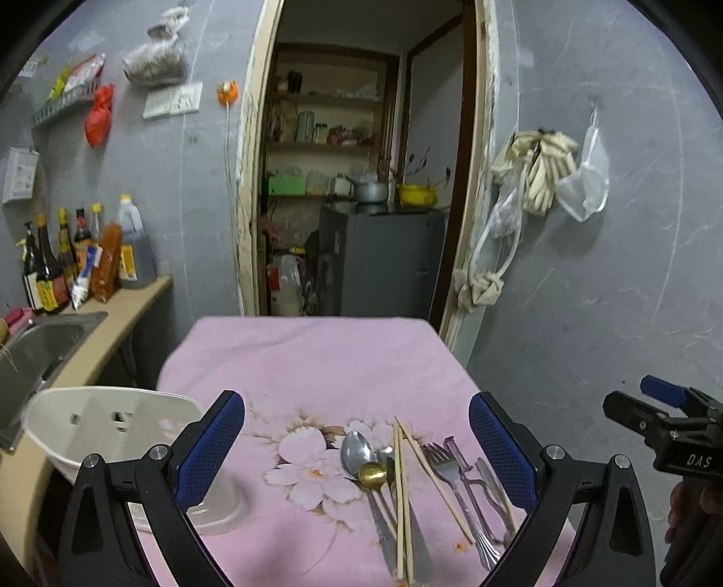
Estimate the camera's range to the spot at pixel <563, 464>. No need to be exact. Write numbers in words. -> Six centimetres.
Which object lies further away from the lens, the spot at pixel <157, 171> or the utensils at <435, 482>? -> The spot at pixel <157, 171>.
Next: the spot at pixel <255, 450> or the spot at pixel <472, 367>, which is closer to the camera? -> The spot at pixel <255, 450>.
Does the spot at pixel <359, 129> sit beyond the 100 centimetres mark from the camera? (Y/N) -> Y.
